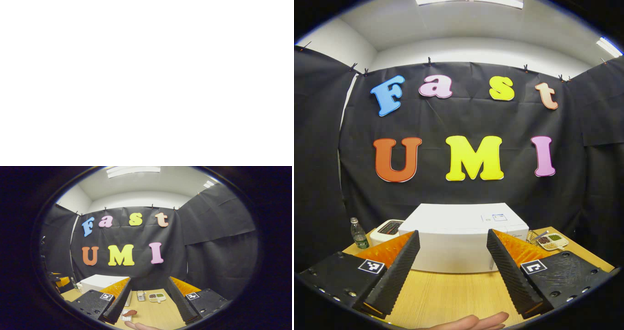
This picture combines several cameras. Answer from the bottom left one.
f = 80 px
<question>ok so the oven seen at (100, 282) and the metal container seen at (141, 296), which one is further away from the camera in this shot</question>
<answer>The metal container.</answer>
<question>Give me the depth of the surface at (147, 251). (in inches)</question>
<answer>~38.3 inches.</answer>
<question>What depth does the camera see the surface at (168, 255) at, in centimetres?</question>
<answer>~100.5 centimetres.</answer>
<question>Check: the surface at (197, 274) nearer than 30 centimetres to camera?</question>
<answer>No.</answer>
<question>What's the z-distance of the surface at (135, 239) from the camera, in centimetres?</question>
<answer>~99.1 centimetres.</answer>
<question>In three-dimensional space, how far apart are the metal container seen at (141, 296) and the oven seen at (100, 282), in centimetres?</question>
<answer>~42.4 centimetres.</answer>
